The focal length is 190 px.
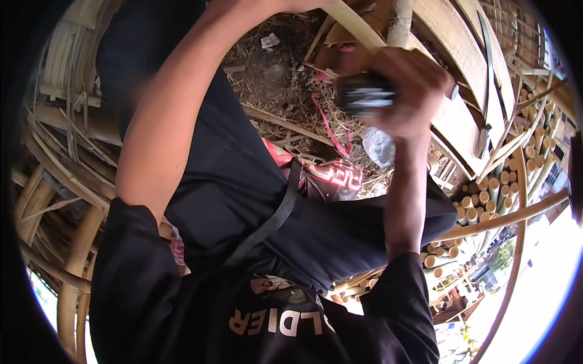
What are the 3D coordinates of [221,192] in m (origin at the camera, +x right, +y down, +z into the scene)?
(-0.102, 0.018, 0.232)

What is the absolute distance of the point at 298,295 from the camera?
19.6 centimetres

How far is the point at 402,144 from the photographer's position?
174 millimetres

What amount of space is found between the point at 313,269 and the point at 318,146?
0.42m

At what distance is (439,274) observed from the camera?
96.5cm

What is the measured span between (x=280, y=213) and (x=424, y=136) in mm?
215

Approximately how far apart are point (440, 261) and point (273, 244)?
66.95 inches

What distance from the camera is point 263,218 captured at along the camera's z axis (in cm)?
26.2

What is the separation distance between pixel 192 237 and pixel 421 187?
35.0 centimetres

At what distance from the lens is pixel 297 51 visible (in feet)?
1.46

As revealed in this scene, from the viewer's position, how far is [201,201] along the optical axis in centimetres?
22.6

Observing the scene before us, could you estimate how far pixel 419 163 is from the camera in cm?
19.0

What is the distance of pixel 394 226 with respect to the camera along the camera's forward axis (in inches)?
10.96

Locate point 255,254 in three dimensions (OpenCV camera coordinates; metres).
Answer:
(-0.072, 0.126, 0.288)

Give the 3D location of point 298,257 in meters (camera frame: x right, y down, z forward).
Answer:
(0.001, 0.144, 0.320)

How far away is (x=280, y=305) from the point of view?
16.9cm
